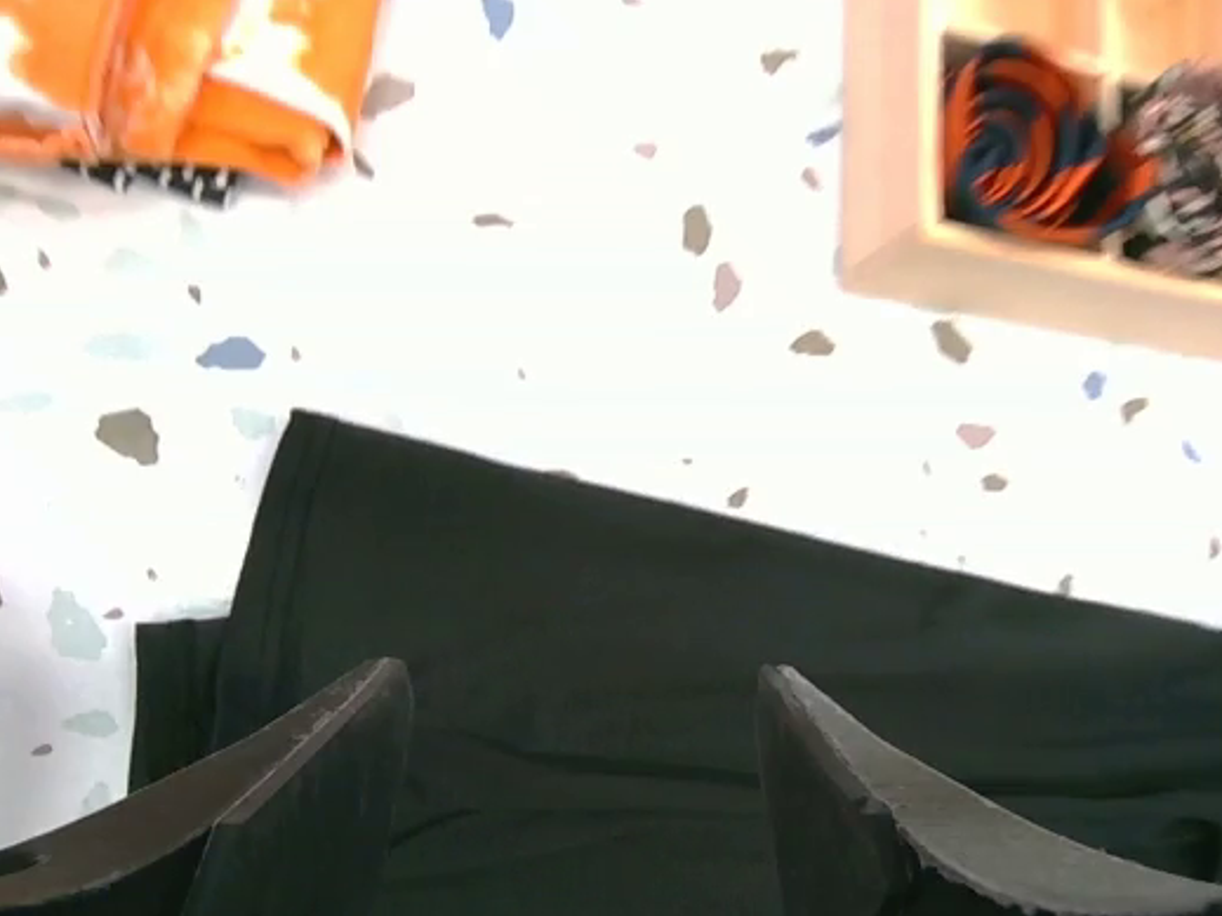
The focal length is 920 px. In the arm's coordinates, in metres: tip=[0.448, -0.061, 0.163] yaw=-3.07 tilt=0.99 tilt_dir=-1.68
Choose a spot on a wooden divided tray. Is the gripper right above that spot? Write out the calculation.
Wooden divided tray: pixel (1138, 20)
Where the gripper would land: (472, 666)
Error right in the image ≈ 0.263 m
Error up in the image ≈ 0.264 m
Image right, in the arm's axes = (cos(yaw), sin(yaw)) = (cos(-3.07), sin(-3.07)) = (-0.997, -0.072)
Image up, in the arm's axes = (-sin(yaw), cos(yaw)) = (0.072, -0.997)
Move = error right × image right + error up × image up = 0.263 × (-0.997, -0.072) + 0.264 × (0.072, -0.997) = (-0.243, -0.282) m
Target = tip + move = (0.448, -0.061) + (-0.243, -0.282) = (0.205, -0.343) m
Distance to move = √((-0.243)² + (-0.282)²) = 0.372 m
Lined up (within 0.02 m)? 0.372 ≥ 0.02, so no
